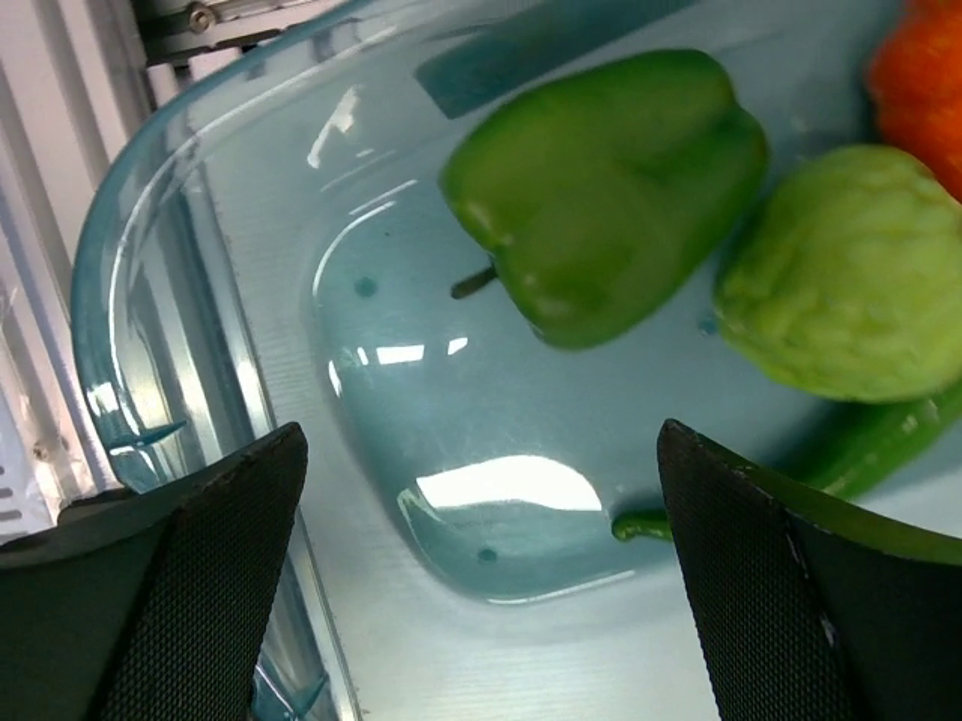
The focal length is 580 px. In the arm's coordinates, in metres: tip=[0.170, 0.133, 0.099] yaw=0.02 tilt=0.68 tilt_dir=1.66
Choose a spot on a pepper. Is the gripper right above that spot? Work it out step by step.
Pepper: pixel (609, 188)
Spot straight below the gripper: (491, 357)
Gap right in the picture: about 0.034 m
Gap up in the picture: about 0.060 m
Picture right, in the arm's axes = (cos(yaw), sin(yaw)) = (cos(0.02), sin(0.02)) = (1.000, 0.020)
Picture up, in the arm's axes = (-sin(yaw), cos(yaw)) = (-0.020, 1.000)
Move = gap right * picture right + gap up * picture up = 0.034 * (1.000, 0.020) + 0.060 * (-0.020, 1.000) = (0.033, 0.061) m
Target = tip + move = (0.170, 0.133) + (0.033, 0.061) = (0.203, 0.194) m
Length of the move = sqrt(0.033^2 + 0.061^2) = 0.069 m
Lined up (within 0.02 m)? 0.069 >= 0.02, so no
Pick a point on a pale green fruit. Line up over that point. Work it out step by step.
Pale green fruit: pixel (850, 278)
Spot straight below the gripper: (491, 357)
Gap right in the picture: about 0.100 m
Gap up in the picture: about 0.036 m
Picture right, in the arm's axes = (cos(yaw), sin(yaw)) = (cos(0.02), sin(0.02)) = (1.000, 0.020)
Picture up, in the arm's axes = (-sin(yaw), cos(yaw)) = (-0.020, 1.000)
Move = gap right * picture right + gap up * picture up = 0.100 * (1.000, 0.020) + 0.036 * (-0.020, 1.000) = (0.099, 0.038) m
Target = tip + move = (0.170, 0.133) + (0.099, 0.038) = (0.269, 0.171) m
Length of the move = sqrt(0.099^2 + 0.038^2) = 0.106 m
Lined up to begin with (within 0.02 m)? 0.106 >= 0.02, so no
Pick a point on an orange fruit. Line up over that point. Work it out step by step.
Orange fruit: pixel (925, 75)
Spot straight below the gripper: (491, 357)
Gap right in the picture: about 0.133 m
Gap up in the picture: about 0.094 m
Picture right, in the arm's axes = (cos(yaw), sin(yaw)) = (cos(0.02), sin(0.02)) = (1.000, 0.020)
Picture up, in the arm's axes = (-sin(yaw), cos(yaw)) = (-0.020, 1.000)
Move = gap right * picture right + gap up * picture up = 0.133 * (1.000, 0.020) + 0.094 * (-0.020, 1.000) = (0.131, 0.097) m
Target = tip + move = (0.170, 0.133) + (0.131, 0.097) = (0.301, 0.230) m
Length of the move = sqrt(0.131^2 + 0.097^2) = 0.163 m
Lined up to begin with (within 0.02 m)? 0.163 >= 0.02, so no
